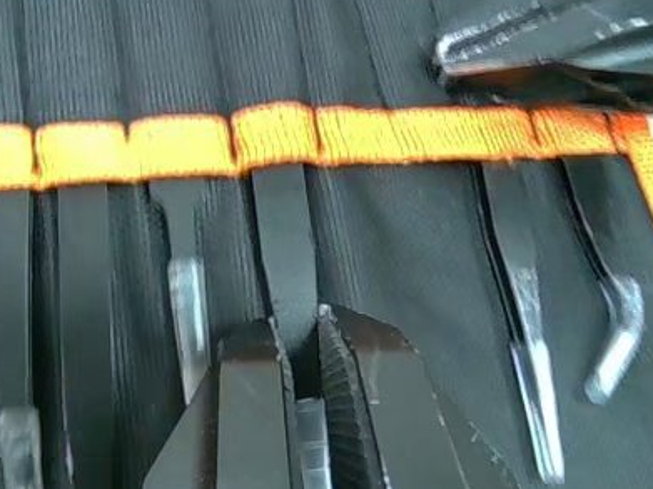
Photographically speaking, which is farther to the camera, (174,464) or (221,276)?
(221,276)

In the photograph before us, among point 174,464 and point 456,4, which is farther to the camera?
point 456,4

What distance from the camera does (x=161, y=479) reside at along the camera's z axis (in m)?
0.062

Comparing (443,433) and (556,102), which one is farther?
(556,102)

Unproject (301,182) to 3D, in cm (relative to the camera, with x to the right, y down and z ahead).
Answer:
(-0.4, -1.0, 11.1)

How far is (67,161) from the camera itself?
0.099 meters

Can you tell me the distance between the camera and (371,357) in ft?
0.260

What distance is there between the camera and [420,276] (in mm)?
117

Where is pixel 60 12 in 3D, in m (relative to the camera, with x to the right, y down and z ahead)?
(-0.045, -0.039, 0.107)

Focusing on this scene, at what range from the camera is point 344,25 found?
0.127 meters

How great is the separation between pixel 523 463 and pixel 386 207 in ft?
0.159

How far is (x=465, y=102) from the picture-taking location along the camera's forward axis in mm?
135

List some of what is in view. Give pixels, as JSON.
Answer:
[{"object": "orange band", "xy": [212, 146]}]

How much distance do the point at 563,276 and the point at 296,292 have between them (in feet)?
0.174

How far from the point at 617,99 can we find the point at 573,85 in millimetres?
10

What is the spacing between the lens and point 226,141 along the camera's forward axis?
11.0cm

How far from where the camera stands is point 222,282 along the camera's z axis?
0.342ft

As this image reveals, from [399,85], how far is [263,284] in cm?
4.9
